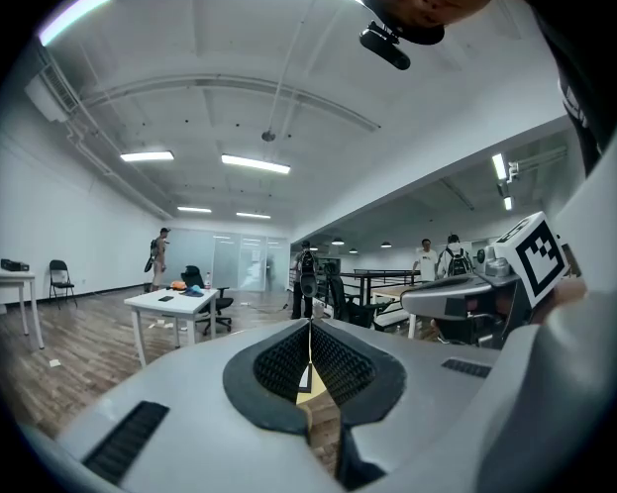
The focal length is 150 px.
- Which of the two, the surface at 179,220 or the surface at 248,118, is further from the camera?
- The surface at 179,220.
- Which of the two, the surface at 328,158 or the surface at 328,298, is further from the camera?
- The surface at 328,298.
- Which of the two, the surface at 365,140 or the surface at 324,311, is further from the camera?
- The surface at 324,311.
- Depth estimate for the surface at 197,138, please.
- 2.41 metres.
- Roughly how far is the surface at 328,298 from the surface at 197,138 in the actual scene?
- 5.07 metres.
